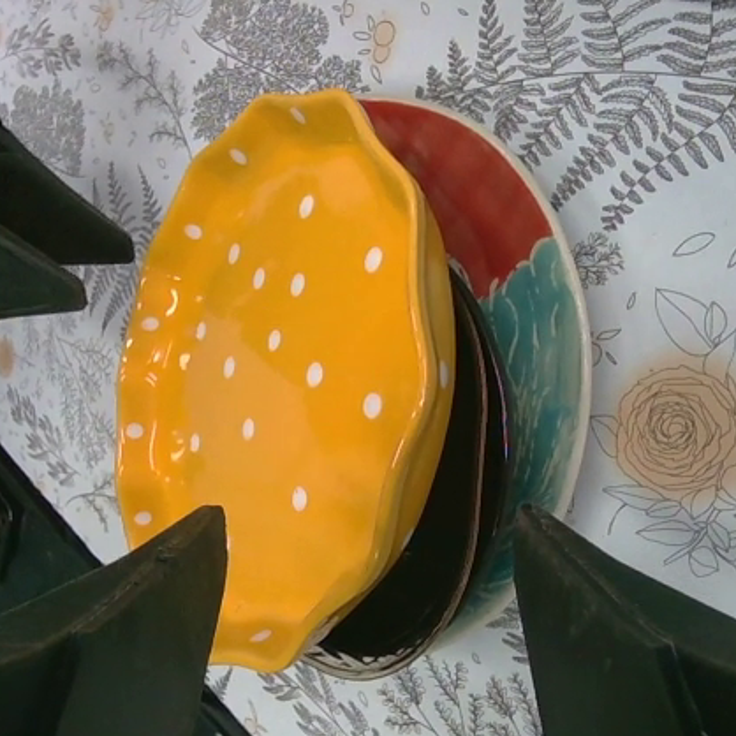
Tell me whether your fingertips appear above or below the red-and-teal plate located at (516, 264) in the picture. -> below
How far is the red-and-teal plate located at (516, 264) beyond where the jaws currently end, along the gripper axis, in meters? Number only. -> 0.105
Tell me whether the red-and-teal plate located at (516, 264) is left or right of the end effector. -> right
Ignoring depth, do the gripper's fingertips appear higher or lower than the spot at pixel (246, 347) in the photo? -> lower
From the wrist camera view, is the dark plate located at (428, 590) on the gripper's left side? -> no
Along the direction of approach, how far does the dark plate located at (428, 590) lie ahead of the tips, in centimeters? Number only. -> 1.3
